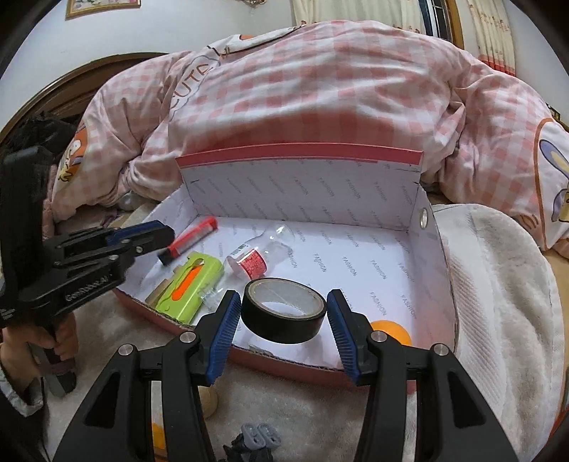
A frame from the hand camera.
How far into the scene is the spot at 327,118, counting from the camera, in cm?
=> Around 18.5 cm
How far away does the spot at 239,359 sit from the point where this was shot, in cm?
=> Around 11.9 cm
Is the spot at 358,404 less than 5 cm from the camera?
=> No
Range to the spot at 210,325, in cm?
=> Around 8.4 cm
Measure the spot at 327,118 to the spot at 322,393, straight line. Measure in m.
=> Around 0.227 m
